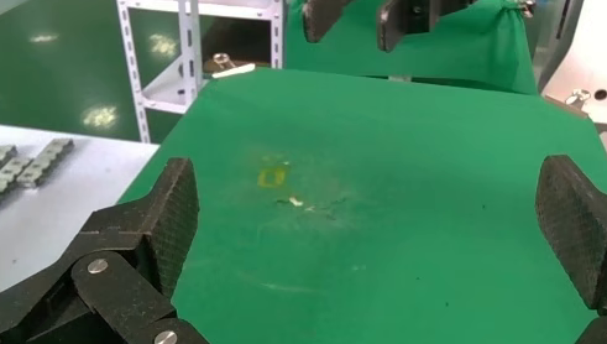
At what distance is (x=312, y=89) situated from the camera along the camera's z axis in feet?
2.635

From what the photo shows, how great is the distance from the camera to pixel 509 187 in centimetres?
63.3

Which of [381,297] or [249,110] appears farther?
[249,110]

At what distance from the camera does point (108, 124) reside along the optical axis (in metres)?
2.062

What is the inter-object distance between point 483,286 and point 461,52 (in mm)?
876

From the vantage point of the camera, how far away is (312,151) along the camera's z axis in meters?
0.680

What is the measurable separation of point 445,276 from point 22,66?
2419 mm

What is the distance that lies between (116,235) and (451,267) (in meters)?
0.457

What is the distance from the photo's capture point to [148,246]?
0.402 ft

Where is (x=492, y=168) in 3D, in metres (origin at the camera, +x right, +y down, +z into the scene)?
(0.236, -0.004, 0.662)

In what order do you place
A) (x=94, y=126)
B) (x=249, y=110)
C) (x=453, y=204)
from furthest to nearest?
1. (x=94, y=126)
2. (x=249, y=110)
3. (x=453, y=204)

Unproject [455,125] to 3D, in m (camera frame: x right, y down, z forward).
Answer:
(0.212, -0.065, 0.739)

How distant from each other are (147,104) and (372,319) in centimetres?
125.3

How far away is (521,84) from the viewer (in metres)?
1.164

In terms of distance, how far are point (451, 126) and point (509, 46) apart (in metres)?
0.576

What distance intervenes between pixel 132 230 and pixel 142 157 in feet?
2.453

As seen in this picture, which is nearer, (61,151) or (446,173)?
(446,173)

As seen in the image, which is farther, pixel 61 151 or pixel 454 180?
pixel 61 151

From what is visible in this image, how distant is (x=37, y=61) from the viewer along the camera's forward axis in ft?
8.037

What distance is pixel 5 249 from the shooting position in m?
0.686

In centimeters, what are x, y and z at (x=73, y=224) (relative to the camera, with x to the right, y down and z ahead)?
(-30.0, 6.8, 72.2)

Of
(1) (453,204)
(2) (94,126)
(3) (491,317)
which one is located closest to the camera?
(3) (491,317)

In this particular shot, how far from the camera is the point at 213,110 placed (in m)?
0.749
